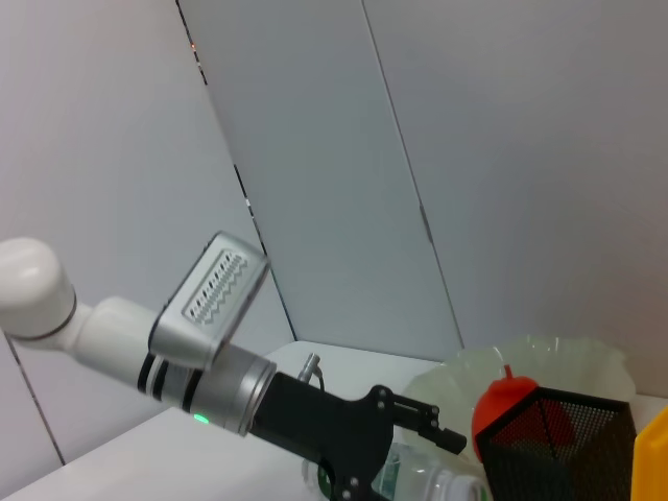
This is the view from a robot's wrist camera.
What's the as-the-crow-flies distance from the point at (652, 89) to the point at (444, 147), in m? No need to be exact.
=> About 0.23m, straight-line.
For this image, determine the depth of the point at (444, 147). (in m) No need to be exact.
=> Roughly 0.68m.
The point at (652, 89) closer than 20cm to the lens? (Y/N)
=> N
